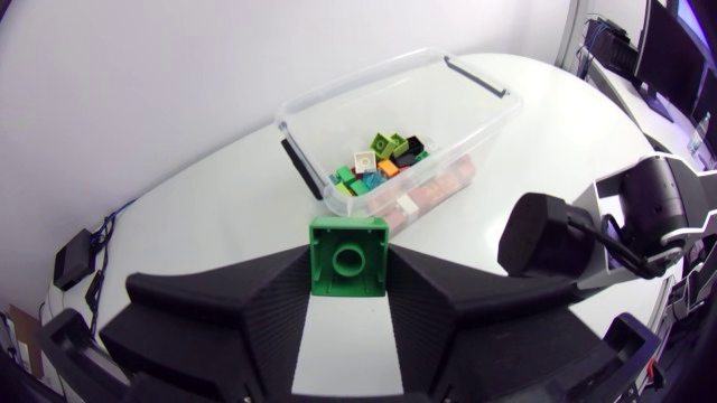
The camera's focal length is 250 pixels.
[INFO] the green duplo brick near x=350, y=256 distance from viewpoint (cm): 10.4
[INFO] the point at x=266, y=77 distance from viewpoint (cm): 49.6
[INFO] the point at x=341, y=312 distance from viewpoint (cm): 31.0
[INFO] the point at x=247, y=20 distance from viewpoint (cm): 38.6
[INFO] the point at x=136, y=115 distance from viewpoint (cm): 38.3
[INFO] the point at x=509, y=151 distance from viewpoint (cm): 43.2
